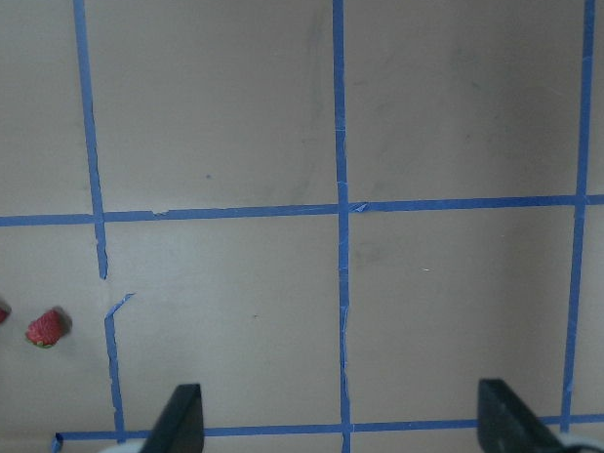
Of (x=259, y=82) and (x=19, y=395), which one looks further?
(x=19, y=395)

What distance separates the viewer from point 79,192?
44.9 centimetres

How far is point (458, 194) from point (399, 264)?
3.53 inches

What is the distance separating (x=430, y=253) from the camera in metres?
0.457

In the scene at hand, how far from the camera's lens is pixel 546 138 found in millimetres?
440

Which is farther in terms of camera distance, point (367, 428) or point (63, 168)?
point (367, 428)

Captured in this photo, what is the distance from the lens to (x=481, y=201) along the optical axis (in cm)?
44.9

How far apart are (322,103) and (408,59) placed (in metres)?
0.091

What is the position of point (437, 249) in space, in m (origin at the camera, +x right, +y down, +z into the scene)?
(0.137, 0.023, 0.456)

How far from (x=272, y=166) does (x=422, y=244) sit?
0.553 feet

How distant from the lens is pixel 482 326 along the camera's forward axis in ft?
1.536

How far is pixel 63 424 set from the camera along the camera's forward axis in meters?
0.485

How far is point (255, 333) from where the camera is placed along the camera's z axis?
0.470 meters

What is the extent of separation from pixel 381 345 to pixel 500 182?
0.668 feet

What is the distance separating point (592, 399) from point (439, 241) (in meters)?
0.244

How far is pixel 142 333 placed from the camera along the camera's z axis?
18.49 inches

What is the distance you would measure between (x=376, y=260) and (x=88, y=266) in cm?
29.2

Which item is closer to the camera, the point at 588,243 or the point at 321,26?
the point at 321,26

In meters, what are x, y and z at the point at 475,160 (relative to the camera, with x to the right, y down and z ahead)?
(0.170, -0.065, 0.444)

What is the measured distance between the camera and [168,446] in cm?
11.1

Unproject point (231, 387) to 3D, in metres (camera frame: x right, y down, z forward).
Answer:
(-0.074, 0.170, 0.478)
